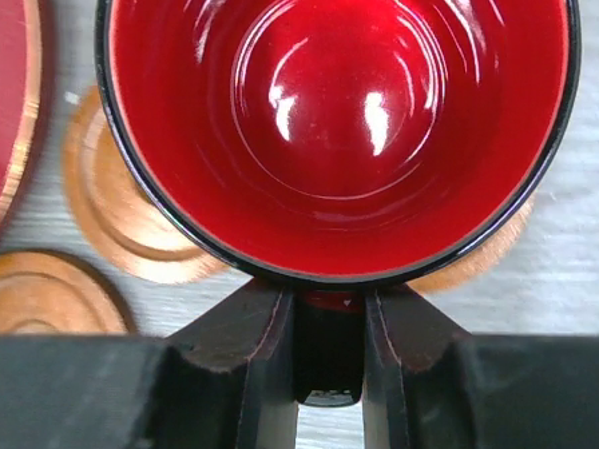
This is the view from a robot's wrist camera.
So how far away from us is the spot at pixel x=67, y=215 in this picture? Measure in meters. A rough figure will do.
0.28
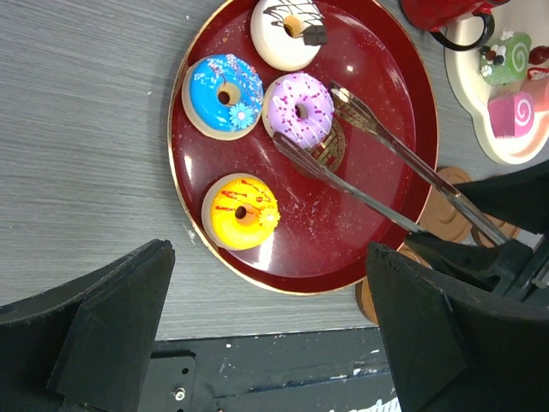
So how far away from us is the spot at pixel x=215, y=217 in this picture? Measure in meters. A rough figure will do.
0.28
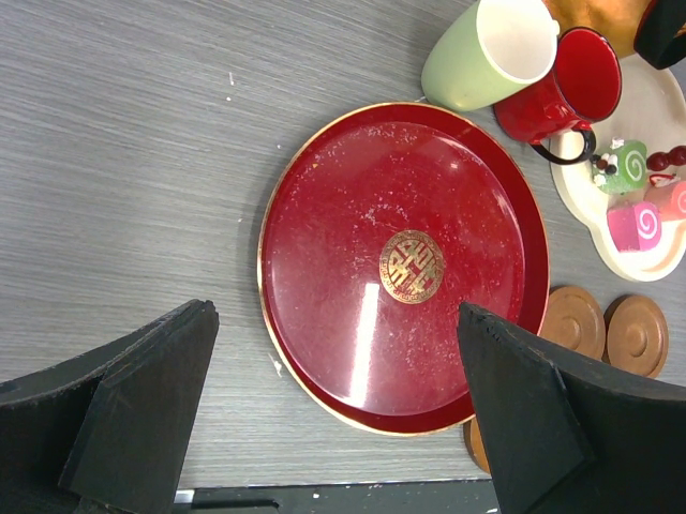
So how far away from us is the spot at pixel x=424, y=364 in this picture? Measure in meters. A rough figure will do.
0.40
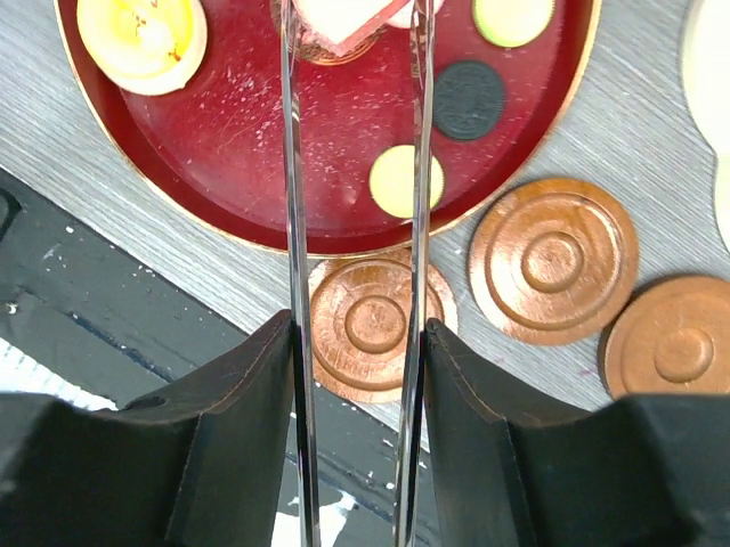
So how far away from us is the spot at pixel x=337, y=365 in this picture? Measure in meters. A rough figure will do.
0.30
